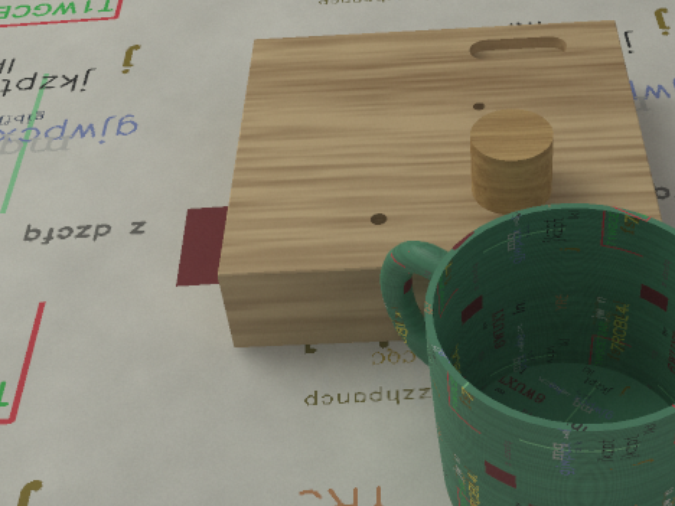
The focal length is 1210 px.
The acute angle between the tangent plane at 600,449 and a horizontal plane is 89°.
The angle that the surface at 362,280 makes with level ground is 90°.
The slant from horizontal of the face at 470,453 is 88°.
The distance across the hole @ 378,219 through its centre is 0.006 m.
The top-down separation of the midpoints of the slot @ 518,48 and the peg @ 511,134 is 0.084 m.
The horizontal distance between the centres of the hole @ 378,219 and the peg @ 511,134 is 0.047 m.
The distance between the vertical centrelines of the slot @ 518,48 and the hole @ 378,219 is 0.110 m.
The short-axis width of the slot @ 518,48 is 0.014 m.
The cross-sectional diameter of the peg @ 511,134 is 0.027 m.
